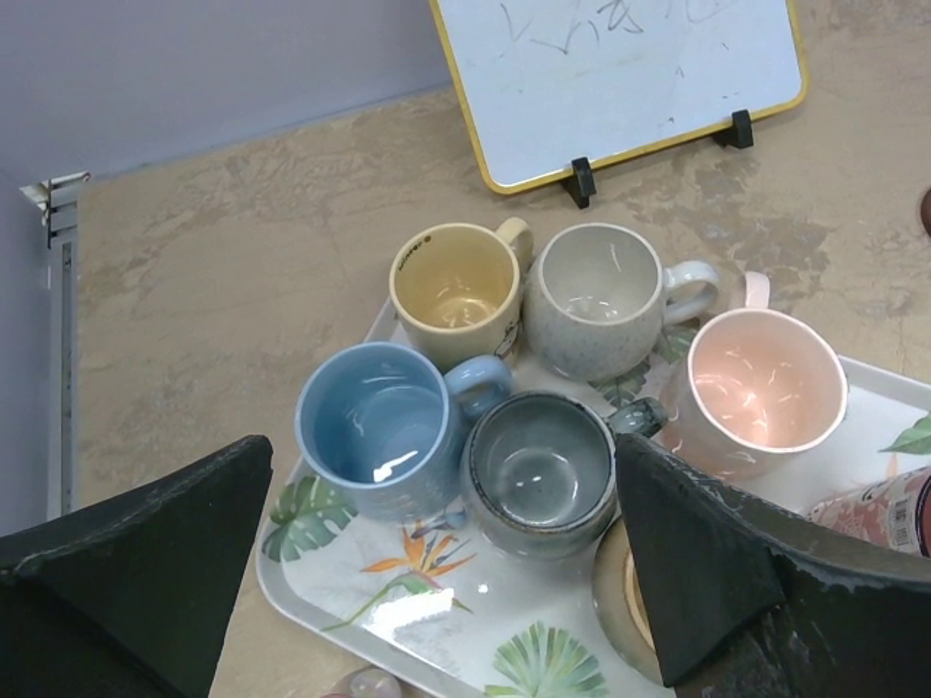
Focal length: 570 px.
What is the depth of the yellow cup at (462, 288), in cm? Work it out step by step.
Actual size: about 8.8 cm
Opposite edges: (458, 222), (468, 357)
Size in pixels = sqrt((468 - 458)^2 + (357 - 222)^2) = 135 px
Depth = focal length * actual size / size in pixels = 570 * 8.8 / 135 = 37.2 cm
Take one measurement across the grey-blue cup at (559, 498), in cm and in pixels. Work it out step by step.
Actual size: about 8.8 cm
Opposite edges: (555, 558), (566, 397)
Size in pixels = sqrt((566 - 555)^2 + (558 - 397)^2) = 161 px
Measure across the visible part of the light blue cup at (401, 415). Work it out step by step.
Actual size: about 10.8 cm
Opposite edges: (387, 519), (410, 349)
Size in pixels = sqrt((410 - 387)^2 + (519 - 349)^2) = 172 px
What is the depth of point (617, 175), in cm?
49.7
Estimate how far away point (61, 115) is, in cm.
49.9
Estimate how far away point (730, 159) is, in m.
0.50
